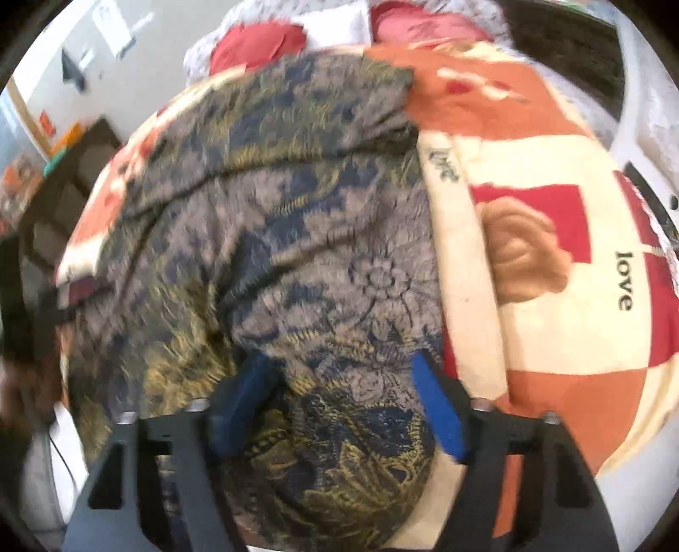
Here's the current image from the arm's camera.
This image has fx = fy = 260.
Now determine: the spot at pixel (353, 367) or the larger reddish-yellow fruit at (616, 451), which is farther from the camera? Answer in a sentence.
I can't tell, because I don't see any larger reddish-yellow fruit.
Give a pixel on any blanket, and its distance along the optical axis in inches.
(551, 331), 5.8 in
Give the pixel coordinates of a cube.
I'd need a view that shows the cube, and this one doesn't.
At what distance from the camera does the spot at pixel (140, 347) appear? Answer in a sentence.
In this image, the depth of the spot at pixel (140, 347) is roughly 6.0 in.
At what distance from the camera does the spot at pixel (361, 466) appear? Answer in a sentence.
Seen from the camera, the spot at pixel (361, 466) lies at a depth of 3.4 in.
